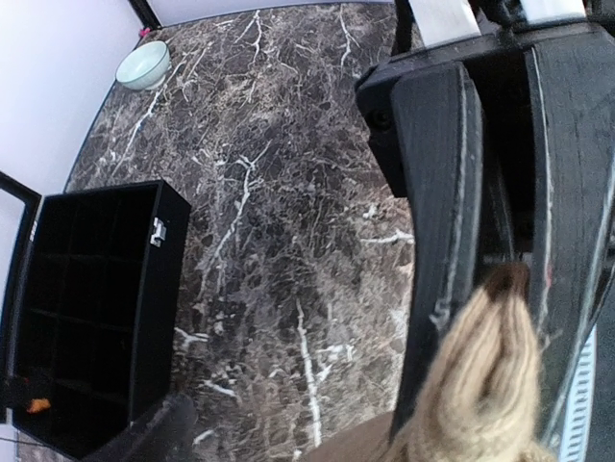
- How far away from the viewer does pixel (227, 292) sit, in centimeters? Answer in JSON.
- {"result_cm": 37.9}
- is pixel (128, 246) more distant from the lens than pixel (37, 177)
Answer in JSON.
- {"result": false}
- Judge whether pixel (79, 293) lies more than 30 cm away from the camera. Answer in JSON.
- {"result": true}
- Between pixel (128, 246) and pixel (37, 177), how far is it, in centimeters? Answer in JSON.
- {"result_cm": 27.8}
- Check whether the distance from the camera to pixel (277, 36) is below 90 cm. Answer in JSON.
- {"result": true}
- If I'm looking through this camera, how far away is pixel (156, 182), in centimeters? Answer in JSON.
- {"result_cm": 36.2}
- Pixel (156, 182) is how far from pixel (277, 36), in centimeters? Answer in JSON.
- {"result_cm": 36.9}
